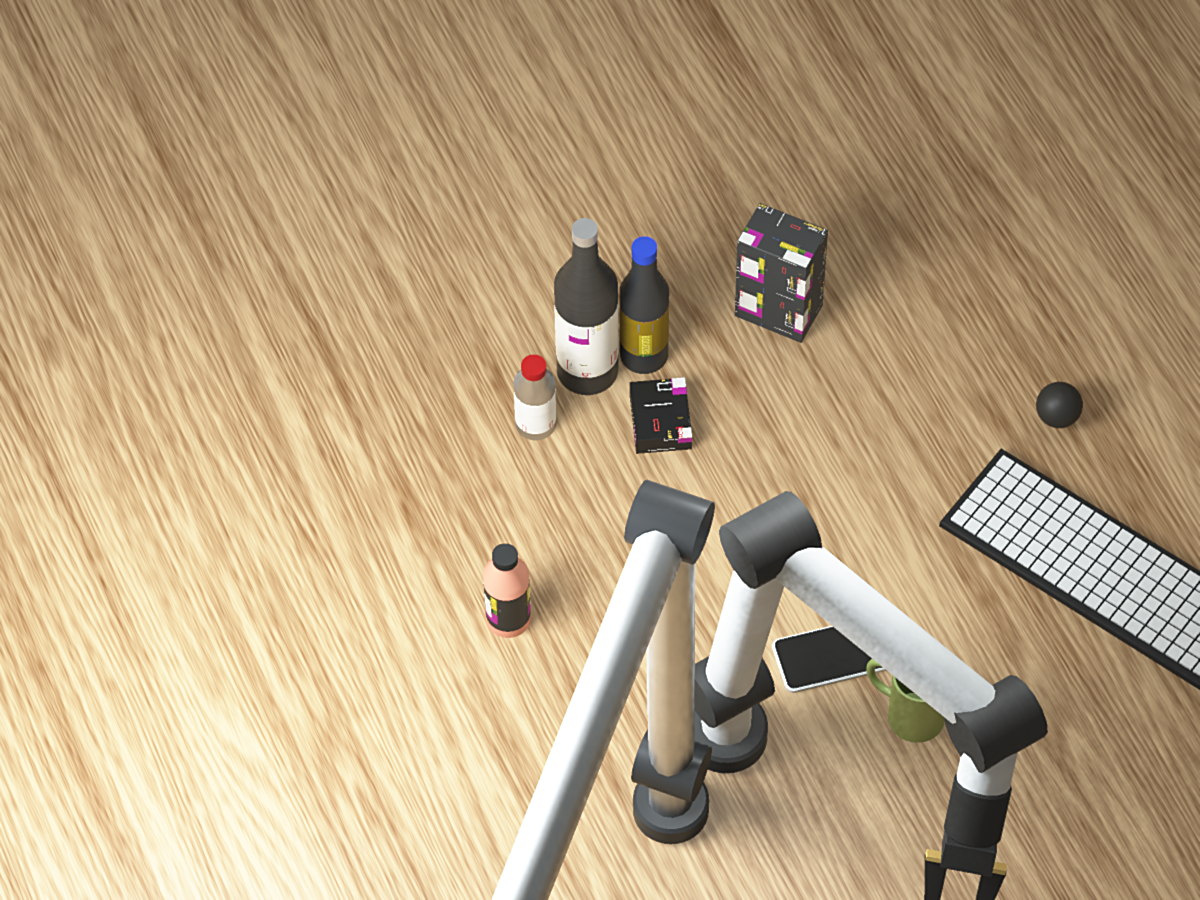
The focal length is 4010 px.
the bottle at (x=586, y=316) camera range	4.74m.
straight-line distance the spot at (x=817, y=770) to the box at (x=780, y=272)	0.62m.
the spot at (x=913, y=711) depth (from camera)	4.58m.
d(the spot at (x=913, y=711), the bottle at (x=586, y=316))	0.61m.
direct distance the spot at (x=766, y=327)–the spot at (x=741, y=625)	0.73m.
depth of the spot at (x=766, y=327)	4.94m.
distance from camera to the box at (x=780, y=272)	4.82m.
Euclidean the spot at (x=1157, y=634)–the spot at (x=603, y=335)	0.74m.
